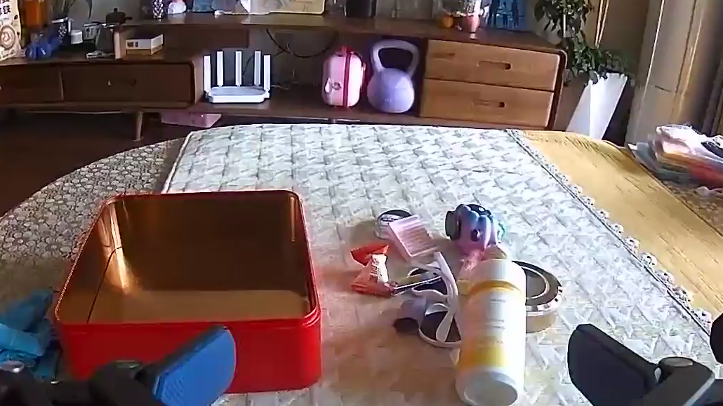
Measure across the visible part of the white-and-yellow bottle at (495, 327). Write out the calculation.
Physical size ~ 4.5 cm
Endpoints: (459, 327), (524, 328)
Size in the image = sqrt((524 - 459)**2 + (328 - 327)**2) = 65 px
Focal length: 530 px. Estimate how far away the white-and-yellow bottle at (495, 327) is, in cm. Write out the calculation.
Distance = focal length * physical size / size in the image = 530 * 4.5 / 65 = 36.7 cm
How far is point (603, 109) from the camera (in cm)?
194.3
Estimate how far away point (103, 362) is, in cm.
29.2
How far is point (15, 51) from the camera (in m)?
1.743
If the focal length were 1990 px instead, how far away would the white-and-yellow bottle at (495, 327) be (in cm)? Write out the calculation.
Distance = focal length * physical size / size in the image = 1990 * 4.5 / 65 = 137.8 cm
